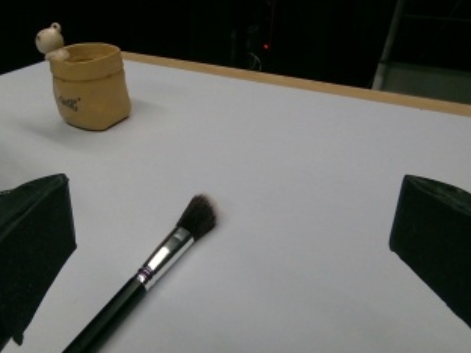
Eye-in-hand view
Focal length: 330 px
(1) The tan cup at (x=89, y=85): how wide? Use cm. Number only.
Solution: 7.5
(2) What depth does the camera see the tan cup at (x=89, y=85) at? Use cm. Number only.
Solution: 33.1
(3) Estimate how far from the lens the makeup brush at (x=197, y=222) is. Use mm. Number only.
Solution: 216
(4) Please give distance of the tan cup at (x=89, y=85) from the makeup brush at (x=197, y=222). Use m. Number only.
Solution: 0.200
